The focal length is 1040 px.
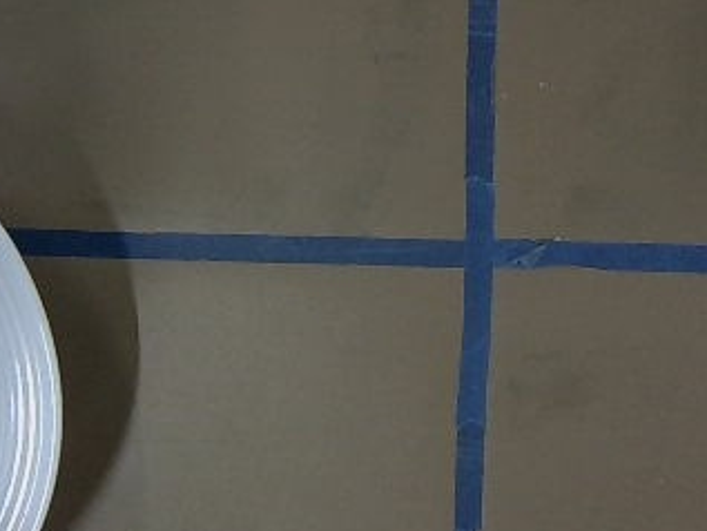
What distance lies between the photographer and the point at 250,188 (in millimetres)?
363

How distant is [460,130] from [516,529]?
146mm

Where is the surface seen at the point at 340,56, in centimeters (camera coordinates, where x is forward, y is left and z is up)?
(35.2, 0.5, 7.2)

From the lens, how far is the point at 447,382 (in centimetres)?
37.3

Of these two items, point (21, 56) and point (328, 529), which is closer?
point (21, 56)

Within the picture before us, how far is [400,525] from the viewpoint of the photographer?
384mm

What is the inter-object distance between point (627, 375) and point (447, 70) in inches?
4.92

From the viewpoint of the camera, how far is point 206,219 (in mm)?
366

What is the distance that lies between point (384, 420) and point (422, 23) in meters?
0.14

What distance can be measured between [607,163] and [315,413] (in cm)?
13.6

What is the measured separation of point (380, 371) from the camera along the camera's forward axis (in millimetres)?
373

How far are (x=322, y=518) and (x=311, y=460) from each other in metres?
0.02

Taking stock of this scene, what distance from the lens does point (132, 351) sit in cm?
37.8

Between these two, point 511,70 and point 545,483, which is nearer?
point 511,70

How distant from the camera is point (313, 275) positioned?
1.207 feet

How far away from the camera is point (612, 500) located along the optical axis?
1.239 feet

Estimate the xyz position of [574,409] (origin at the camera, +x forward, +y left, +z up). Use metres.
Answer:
(0.372, -0.078, -0.051)

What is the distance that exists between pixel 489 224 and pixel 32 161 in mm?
163

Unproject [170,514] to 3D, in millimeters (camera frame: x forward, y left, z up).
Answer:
(389, 67, -91)

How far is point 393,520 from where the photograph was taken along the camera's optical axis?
38.4 centimetres

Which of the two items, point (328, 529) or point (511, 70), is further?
point (328, 529)
